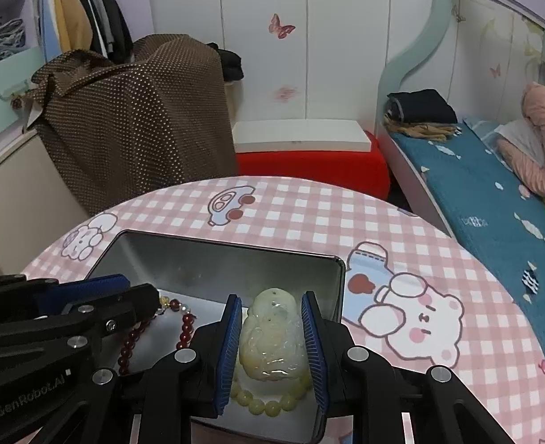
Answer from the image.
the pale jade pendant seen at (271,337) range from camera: 0.109 m
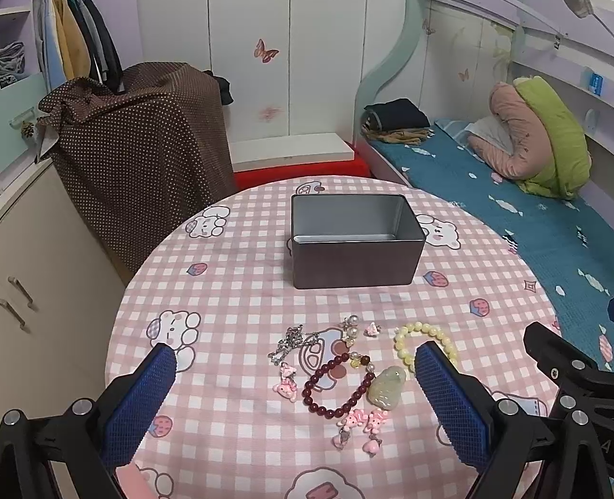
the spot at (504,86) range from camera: 1.151 m
